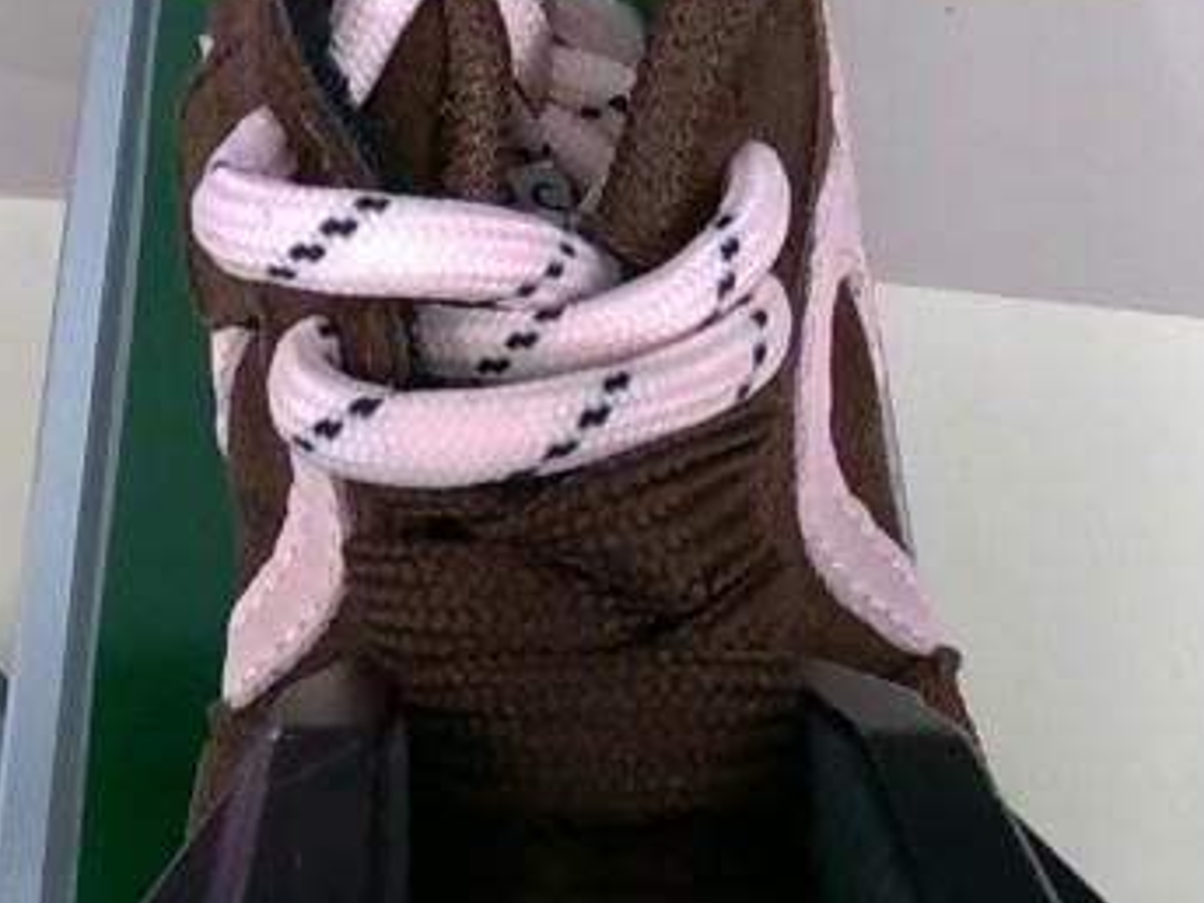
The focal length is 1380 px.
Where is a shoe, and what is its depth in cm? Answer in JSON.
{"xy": [526, 257], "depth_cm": 8.3}
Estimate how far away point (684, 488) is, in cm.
8.6
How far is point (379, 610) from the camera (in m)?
0.089
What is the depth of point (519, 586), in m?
0.088
